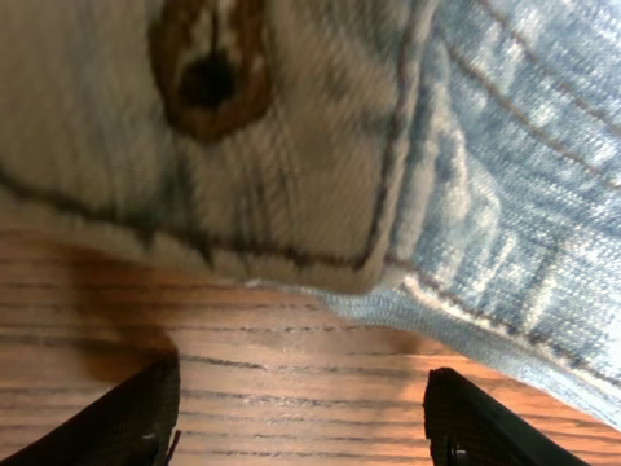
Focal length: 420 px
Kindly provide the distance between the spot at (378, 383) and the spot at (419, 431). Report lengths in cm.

2.2 cm

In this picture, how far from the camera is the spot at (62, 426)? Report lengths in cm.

6.2 cm

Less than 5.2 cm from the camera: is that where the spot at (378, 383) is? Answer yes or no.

No

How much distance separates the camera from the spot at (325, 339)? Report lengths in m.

0.100 m

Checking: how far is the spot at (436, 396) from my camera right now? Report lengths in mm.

90 mm

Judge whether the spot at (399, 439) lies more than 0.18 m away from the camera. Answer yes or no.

No

